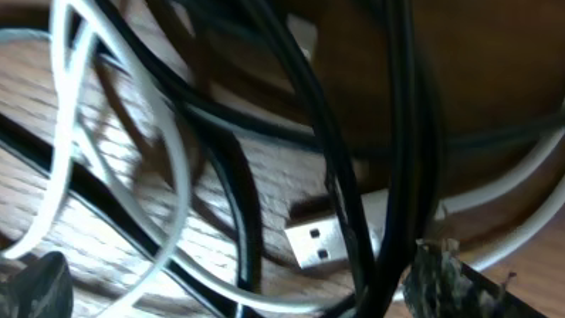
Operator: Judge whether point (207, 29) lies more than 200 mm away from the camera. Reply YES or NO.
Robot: NO
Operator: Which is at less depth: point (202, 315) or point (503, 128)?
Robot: Point (503, 128)
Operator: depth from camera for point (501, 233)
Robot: 112 mm
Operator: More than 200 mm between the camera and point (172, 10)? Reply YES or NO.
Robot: NO
